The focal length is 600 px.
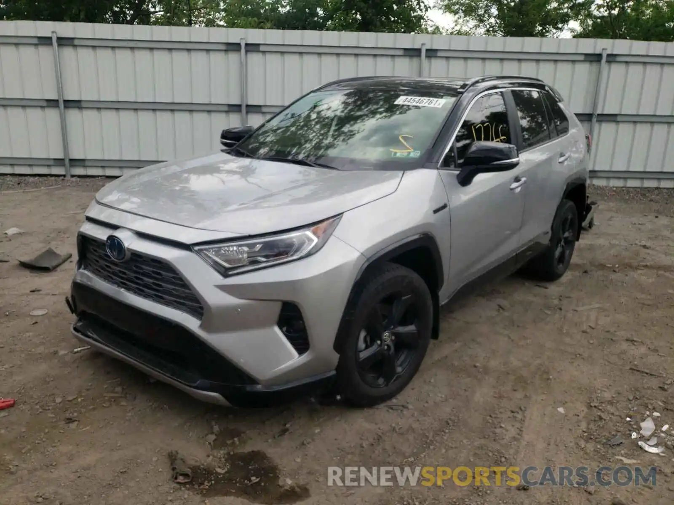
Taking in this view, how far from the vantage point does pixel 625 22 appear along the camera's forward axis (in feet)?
65.5

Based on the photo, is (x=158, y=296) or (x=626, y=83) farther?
(x=626, y=83)

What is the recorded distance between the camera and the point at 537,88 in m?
4.99

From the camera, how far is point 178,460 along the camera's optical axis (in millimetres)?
2875

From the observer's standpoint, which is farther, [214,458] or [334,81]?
[334,81]

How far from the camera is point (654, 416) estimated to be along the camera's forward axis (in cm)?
337

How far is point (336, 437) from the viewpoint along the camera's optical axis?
10.2 feet

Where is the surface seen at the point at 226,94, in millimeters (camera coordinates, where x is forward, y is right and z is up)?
(9250, -1705, 2437)

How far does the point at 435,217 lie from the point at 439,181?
0.23m

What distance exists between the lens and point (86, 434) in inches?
120

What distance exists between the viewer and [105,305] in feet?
10.1

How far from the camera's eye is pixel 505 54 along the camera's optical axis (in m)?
9.22

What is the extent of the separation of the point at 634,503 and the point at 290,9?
23.1 meters

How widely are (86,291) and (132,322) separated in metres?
0.45

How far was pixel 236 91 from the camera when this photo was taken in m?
9.24

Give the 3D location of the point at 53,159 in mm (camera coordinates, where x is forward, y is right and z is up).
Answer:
(9422, -4440, 1454)

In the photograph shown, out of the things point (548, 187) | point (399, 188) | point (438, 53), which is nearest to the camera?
point (399, 188)

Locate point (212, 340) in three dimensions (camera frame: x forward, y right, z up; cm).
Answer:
(266, -55, -39)

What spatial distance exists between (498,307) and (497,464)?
2.08 m

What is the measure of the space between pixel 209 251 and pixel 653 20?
67.7 feet

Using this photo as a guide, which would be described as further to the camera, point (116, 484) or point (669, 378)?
point (669, 378)

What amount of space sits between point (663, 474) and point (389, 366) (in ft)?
4.65

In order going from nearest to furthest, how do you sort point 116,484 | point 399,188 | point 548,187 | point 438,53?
point 116,484 < point 399,188 < point 548,187 < point 438,53
